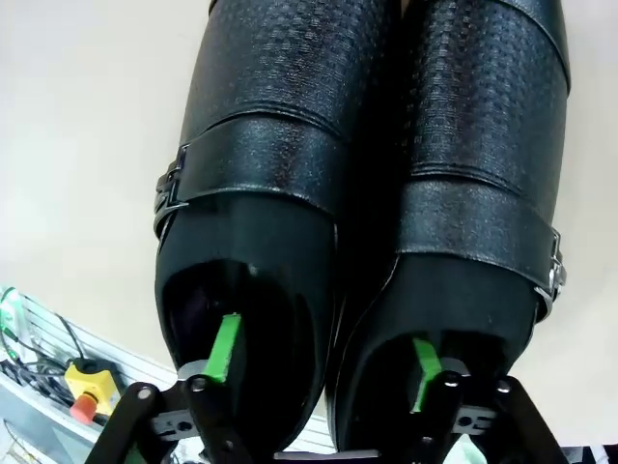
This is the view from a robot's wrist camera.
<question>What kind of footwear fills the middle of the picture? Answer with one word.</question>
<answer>Boots</answer>
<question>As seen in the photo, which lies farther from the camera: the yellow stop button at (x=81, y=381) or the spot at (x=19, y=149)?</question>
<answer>yellow stop button at (x=81, y=381)</answer>
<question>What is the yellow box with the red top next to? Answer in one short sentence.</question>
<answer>It is next to a tangle of dark cables.</answer>
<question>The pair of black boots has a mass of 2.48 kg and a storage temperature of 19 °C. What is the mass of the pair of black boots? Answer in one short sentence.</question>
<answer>The pair of black boots has a mass of 2.48 kg.</answer>
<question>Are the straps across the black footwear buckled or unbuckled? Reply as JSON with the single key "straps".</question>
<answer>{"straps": "buckled"}</answer>
